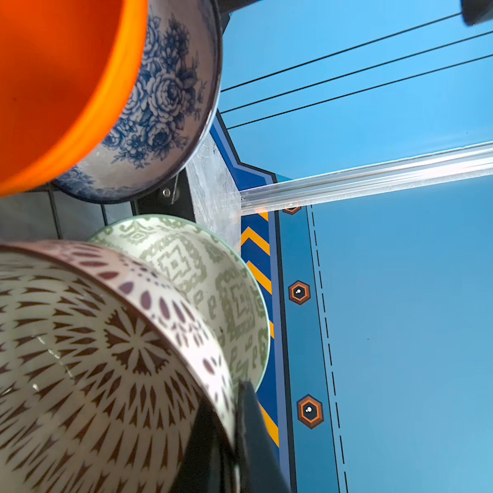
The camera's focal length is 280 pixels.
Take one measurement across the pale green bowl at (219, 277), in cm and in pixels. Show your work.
True span ≈ 9.6 cm
Edge pixels: (132, 217), (269, 347)
Span in pixels = √((269 − 132)² + (347 − 217)²) = 189 px
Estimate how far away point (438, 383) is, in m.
0.437
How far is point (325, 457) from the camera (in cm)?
44.6
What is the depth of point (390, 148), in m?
0.544
